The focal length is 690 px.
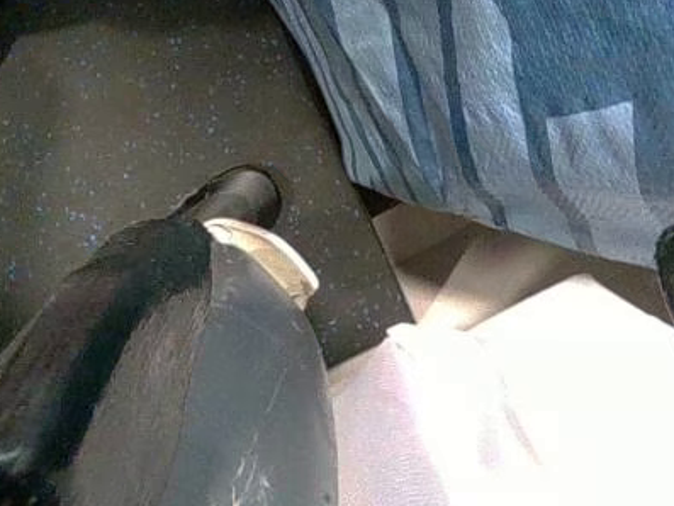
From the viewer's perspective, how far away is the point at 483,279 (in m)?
0.742

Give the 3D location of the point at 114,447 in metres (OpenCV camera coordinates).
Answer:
(-0.021, 0.018, 0.067)

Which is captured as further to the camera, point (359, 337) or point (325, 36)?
point (359, 337)

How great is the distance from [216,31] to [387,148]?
26.4cm

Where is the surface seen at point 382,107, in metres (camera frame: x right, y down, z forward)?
(0.025, -0.079, 0.369)

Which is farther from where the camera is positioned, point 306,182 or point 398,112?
point 306,182

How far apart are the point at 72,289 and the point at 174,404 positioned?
0.021 meters

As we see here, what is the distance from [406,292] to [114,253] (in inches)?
26.94

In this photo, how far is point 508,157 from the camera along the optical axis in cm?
28.3

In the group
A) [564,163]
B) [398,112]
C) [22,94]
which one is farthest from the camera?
[22,94]

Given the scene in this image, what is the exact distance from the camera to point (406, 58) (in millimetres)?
327

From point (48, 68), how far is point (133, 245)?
0.574 metres

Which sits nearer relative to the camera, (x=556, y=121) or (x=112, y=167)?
(x=556, y=121)

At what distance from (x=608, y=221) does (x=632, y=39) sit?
0.340 ft

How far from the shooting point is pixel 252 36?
60.0cm

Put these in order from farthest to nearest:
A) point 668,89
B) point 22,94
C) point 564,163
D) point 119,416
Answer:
point 22,94, point 564,163, point 668,89, point 119,416

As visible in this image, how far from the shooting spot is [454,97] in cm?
29.4

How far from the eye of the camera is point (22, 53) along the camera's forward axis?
58.2 centimetres

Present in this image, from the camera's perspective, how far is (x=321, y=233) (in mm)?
661

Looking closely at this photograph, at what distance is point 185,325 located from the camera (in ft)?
0.292

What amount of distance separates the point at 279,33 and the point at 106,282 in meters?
0.565

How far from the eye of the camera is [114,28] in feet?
1.920

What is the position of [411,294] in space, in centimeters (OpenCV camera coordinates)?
(8.1, 4.4, 75.4)
